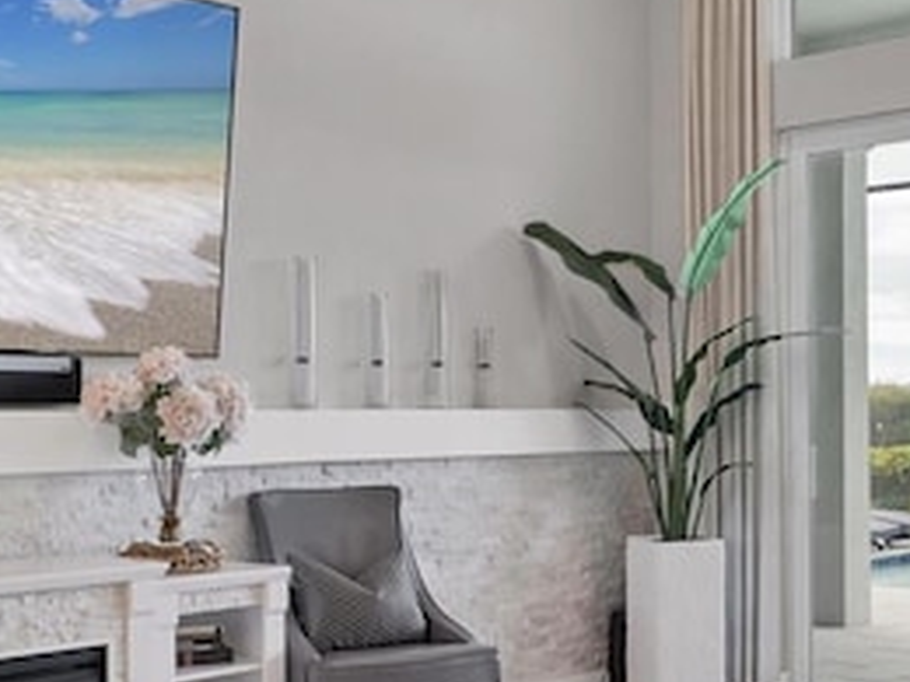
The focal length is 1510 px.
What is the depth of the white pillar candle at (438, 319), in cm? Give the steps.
Edges: (436, 269), (438, 368)
Real size: about 37.1 cm
Apparent size = sqrt((438 - 436)^2 + (368 - 269)^2) = 99 px
Distance from the camera = focal length * real size / apparent size = 1510 * 37.1 / 99 = 565.9 cm
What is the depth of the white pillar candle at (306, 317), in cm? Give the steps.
Edges: (306, 257), (306, 364)
Real size: about 36.7 cm
Apparent size = 364 - 257 = 107 px
Distance from the camera = focal length * real size / apparent size = 1510 * 36.7 / 107 = 517.9 cm
